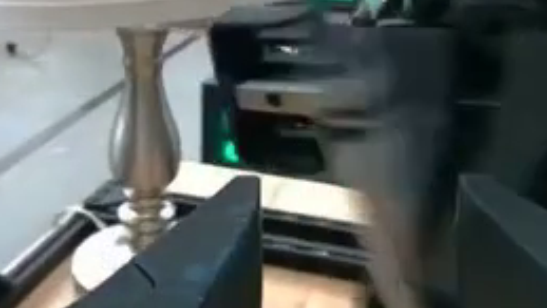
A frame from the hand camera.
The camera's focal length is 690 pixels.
[request] Find the real distance, not the image one, between the spot at pixel (472, 214) and the spot at pixel (53, 281). Give it in centimetres. Leave out the unit.
[reply] 59.0
[request] Between the spot at pixel (472, 214) and the spot at pixel (212, 283), which is further from where the shot was taken?
[reply] spot at pixel (472, 214)
[request] What distance separates the spot at pixel (389, 87) from the camera (centimetres)? Leave out the unit.
[reply] 17.5
[request] Work out how far the spot at pixel (277, 294) is from the spot at pixel (212, 283). Give it in centimetres. Leave out the unit.
[reply] 57.1
